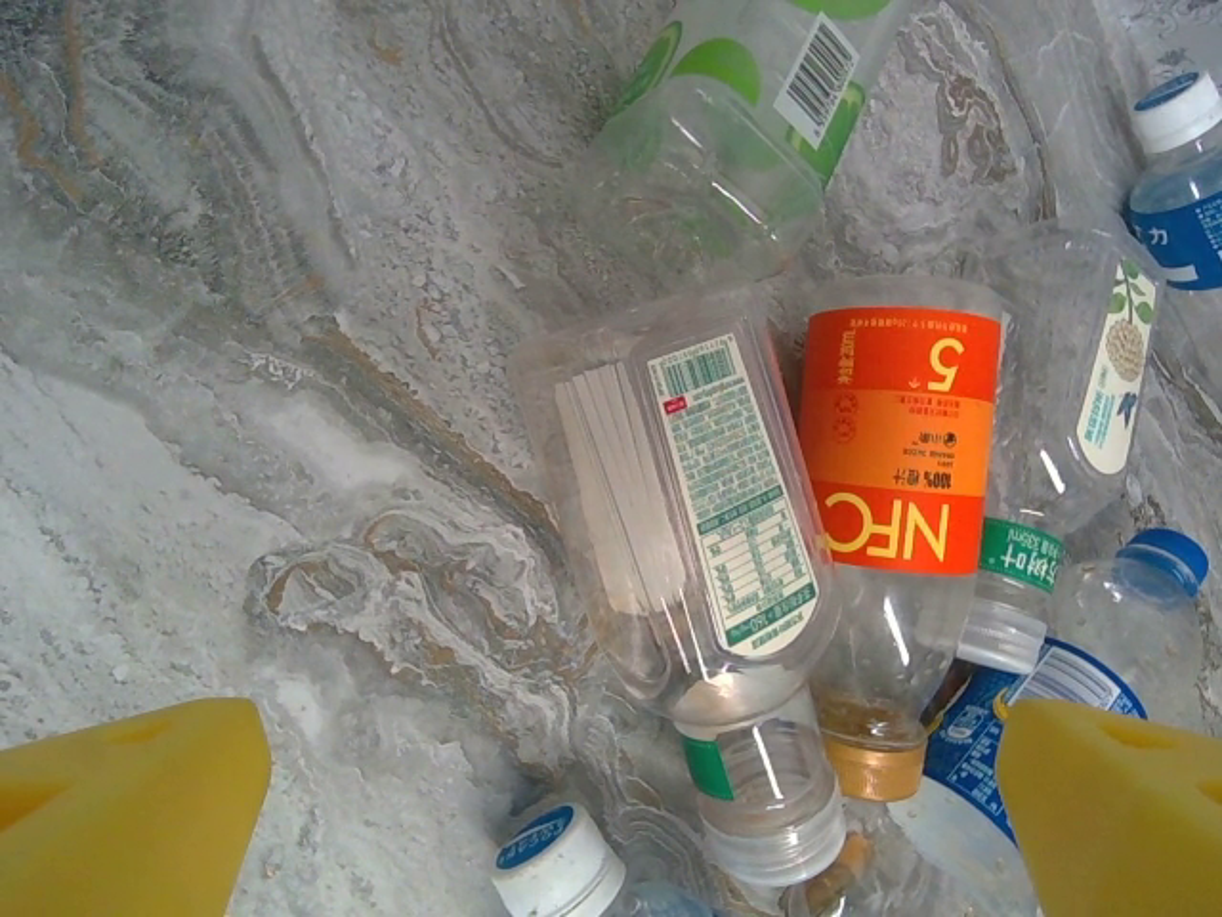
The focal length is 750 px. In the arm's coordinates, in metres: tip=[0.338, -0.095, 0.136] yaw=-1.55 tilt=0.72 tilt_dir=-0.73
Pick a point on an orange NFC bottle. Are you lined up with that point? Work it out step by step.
Orange NFC bottle: pixel (902, 348)
Where the gripper would land if lowered vertically: (397, 617)
Offset right in the image: about 0.127 m
Offset up in the image: about 0.073 m
Image right, in the arm's axes = (cos(yaw), sin(yaw)) = (cos(-1.55), sin(-1.55)) = (0.021, -1.000)
Image up, in the arm's axes = (-sin(yaw), cos(yaw)) = (1.000, 0.021)
Move = offset right * image right + offset up * image up = 0.127 * (0.021, -1.000) + 0.073 * (1.000, 0.021) = (0.076, -0.125) m
New position = tip + move = (0.338, -0.095) + (0.076, -0.125) = (0.414, -0.220) m
Distance to move = sqrt(0.076^2 + (-0.125)^2) = 0.146 m
Lined up (within 0.02 m)? 0.146 >= 0.02, so no
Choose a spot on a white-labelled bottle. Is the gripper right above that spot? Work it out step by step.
White-labelled bottle: pixel (701, 180)
Where the gripper would land if lowered vertically: (397, 617)
Offset right in the image: about 0.059 m
Offset up in the image: about 0.109 m
Image right, in the arm's axes = (cos(yaw), sin(yaw)) = (cos(-1.55), sin(-1.55)) = (0.021, -1.000)
Image up, in the arm's axes = (-sin(yaw), cos(yaw)) = (1.000, 0.021)
Move = offset right * image right + offset up * image up = 0.059 * (0.021, -1.000) + 0.109 * (1.000, 0.021) = (0.110, -0.057) m
New position = tip + move = (0.338, -0.095) + (0.110, -0.057) = (0.448, -0.152) m
Distance to move = sqrt(0.110^2 + (-0.057)^2) = 0.124 m
Lined up (within 0.02 m)? 0.124 >= 0.02, so no
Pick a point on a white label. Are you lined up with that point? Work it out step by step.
White label: pixel (736, 497)
Where the gripper would land if lowered vertically: (397, 617)
Offset right in the image: about 0.065 m
Offset up in the image: about 0.031 m
Image right, in the arm's axes = (cos(yaw), sin(yaw)) = (cos(-1.55), sin(-1.55)) = (0.021, -1.000)
Image up, in the arm's axes = (-sin(yaw), cos(yaw)) = (1.000, 0.021)
Move = offset right * image right + offset up * image up = 0.065 * (0.021, -1.000) + 0.031 * (1.000, 0.021) = (0.032, -0.064) m
New position = tip + move = (0.338, -0.095) + (0.032, -0.064) = (0.370, -0.159) m
Distance to move = sqrt(0.032^2 + (-0.064)^2) = 0.072 m
Lined up (within 0.02 m)? 0.072 >= 0.02, so no
